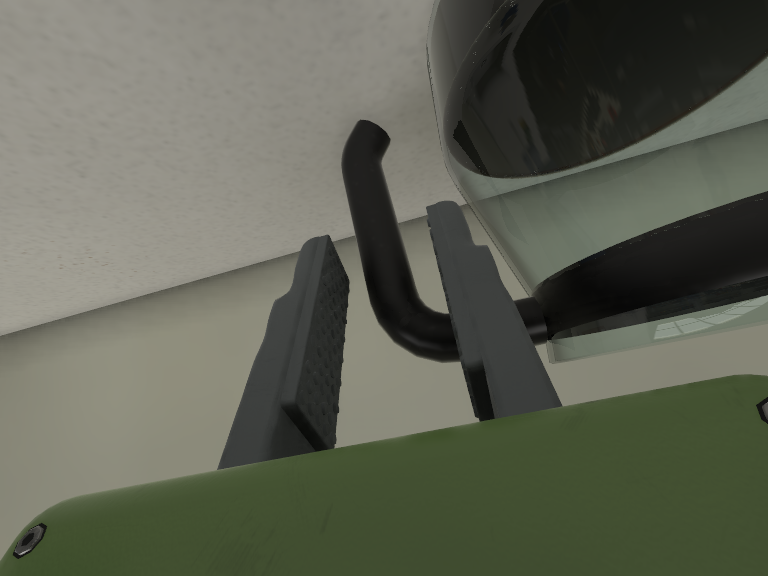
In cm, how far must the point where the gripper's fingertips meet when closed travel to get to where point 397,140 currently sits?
8.6

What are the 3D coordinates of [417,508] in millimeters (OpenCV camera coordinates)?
(4, 24, 41)

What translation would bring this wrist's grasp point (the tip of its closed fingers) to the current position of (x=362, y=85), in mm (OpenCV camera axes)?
(-10, -67, 22)

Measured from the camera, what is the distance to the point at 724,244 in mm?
75

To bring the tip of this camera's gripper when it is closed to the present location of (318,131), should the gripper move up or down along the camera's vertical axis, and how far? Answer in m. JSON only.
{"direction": "up", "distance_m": 0.056}

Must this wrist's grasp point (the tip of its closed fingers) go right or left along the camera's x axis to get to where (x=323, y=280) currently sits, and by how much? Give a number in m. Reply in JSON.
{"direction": "left", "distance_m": 0.018}

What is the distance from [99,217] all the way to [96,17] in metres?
0.136

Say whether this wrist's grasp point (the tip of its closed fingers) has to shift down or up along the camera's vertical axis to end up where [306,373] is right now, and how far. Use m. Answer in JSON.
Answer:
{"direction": "down", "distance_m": 0.042}

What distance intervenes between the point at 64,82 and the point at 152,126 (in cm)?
3.2

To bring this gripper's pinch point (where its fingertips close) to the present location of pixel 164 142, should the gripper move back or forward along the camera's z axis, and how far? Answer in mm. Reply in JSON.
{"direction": "forward", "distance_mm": 31}

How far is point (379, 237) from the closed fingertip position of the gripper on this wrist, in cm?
1.3

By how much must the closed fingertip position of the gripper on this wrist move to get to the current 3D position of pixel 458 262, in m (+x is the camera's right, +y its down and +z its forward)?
(0.018, 0.016, -0.051)

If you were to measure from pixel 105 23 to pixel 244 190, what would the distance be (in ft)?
0.349

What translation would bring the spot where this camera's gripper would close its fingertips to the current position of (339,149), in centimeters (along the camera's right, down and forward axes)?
(-2.5, -5.3, 6.0)

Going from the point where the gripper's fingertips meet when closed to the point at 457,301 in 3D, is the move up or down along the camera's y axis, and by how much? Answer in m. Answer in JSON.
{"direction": "down", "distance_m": 0.026}

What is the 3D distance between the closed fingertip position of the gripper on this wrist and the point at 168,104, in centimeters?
10.6

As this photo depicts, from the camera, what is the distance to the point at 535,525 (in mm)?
36

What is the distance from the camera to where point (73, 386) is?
1.147 feet

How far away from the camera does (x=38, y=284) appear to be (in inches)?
11.40

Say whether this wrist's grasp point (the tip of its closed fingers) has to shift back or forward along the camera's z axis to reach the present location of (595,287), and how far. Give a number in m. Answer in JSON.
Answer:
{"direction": "back", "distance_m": 0.051}
